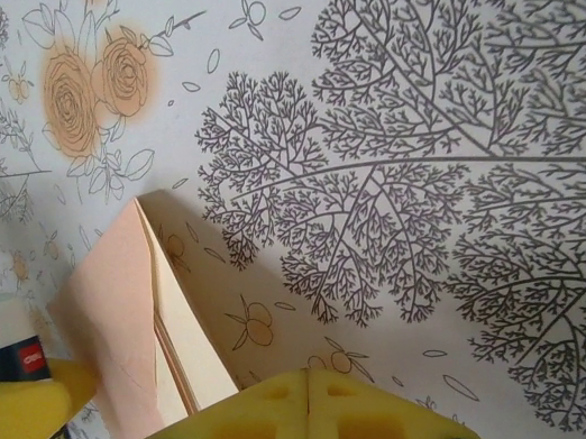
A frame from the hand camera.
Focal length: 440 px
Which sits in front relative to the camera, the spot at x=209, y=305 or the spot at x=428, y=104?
The spot at x=428, y=104

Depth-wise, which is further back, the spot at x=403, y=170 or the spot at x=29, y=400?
The spot at x=29, y=400

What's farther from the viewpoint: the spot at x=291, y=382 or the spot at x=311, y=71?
The spot at x=311, y=71

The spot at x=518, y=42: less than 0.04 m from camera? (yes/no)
No

